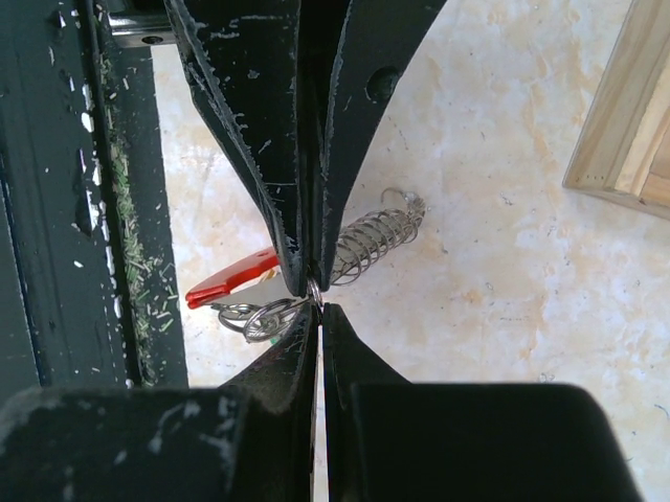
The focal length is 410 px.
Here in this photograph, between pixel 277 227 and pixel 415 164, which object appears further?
pixel 415 164

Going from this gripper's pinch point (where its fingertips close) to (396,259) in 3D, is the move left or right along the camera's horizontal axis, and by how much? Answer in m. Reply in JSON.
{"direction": "right", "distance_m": 0.046}

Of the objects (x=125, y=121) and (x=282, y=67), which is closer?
(x=282, y=67)

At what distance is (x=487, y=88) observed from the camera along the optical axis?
10.40 inches

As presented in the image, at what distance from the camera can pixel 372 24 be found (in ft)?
0.244

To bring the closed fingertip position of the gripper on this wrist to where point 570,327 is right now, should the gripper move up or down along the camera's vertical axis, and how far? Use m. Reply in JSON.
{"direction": "down", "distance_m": 0.034}

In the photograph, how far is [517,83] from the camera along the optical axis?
264 mm

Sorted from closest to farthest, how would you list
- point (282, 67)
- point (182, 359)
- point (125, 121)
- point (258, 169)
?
point (282, 67) → point (258, 169) → point (125, 121) → point (182, 359)

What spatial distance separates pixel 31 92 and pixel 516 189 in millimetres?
321

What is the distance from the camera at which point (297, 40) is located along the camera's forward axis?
0.256 feet

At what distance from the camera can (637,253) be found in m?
0.289

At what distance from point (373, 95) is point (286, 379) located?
63 millimetres

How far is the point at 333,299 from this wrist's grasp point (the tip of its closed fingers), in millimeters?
141

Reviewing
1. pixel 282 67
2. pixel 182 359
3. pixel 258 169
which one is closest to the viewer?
pixel 282 67

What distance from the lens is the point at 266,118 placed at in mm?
85

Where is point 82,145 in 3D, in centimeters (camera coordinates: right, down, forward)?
(-16.4, -7.1, 26.4)

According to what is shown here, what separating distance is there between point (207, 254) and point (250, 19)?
23.2 centimetres

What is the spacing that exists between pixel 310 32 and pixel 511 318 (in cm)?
27.1

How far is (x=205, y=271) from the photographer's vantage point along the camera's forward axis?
0.284 m

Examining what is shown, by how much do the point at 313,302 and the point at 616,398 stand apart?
0.973ft

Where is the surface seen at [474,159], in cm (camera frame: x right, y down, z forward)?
(9.3, -6.3, 27.3)

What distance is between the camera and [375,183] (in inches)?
10.81

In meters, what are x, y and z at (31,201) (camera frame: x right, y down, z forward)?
(-0.200, -0.035, 0.268)

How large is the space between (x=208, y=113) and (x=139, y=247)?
0.632ft

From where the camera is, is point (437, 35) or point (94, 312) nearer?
point (437, 35)

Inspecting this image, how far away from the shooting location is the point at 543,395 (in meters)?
0.034

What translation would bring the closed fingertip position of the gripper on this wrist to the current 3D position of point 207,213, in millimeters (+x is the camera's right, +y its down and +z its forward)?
(-82, -47, 127)
